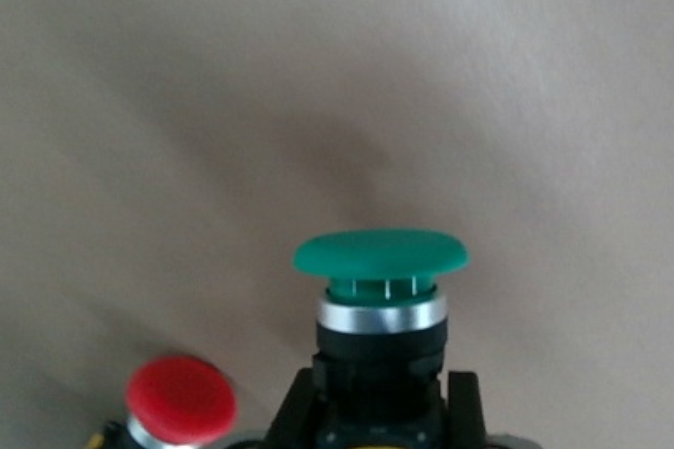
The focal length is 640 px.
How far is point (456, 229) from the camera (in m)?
0.24
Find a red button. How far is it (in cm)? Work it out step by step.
Position in the image: (181, 398)
Edges: (126, 400), (234, 400)
Size in the image = 234 - 126 = 108 px
Real size ≈ 3.6 cm
Depth = focal length × real size / size in the image = 640 × 3.6 / 108 = 21.3 cm
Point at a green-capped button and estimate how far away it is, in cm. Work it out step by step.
Position in the image: (380, 267)
Edges: (297, 267), (461, 267)
Size in the image = 461 - 297 = 164 px
Real size ≈ 3.5 cm
Depth = focal length × real size / size in the image = 640 × 3.5 / 164 = 13.7 cm
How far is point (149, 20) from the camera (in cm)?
21.3
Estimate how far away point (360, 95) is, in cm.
22.3
